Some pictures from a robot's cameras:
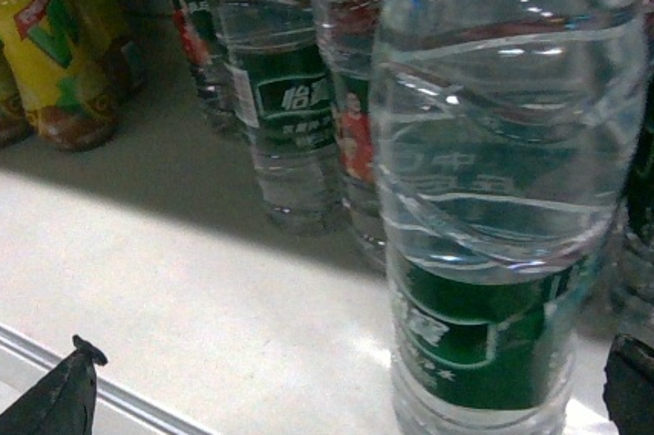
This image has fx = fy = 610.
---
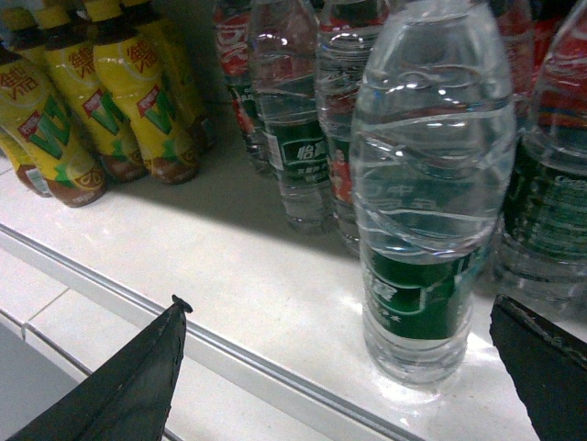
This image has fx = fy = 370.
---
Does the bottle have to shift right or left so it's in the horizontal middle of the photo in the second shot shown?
left
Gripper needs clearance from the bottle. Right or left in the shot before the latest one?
left
